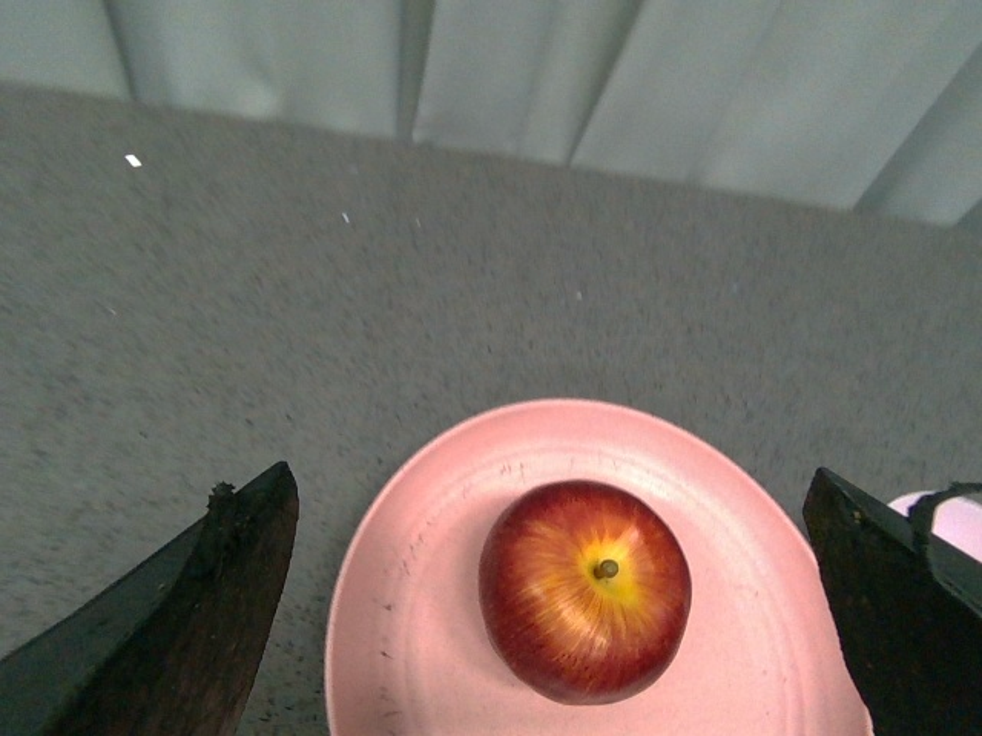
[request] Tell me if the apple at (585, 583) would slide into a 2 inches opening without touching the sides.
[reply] no
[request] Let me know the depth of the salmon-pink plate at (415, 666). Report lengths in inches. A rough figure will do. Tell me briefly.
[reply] Estimated at 10 inches.
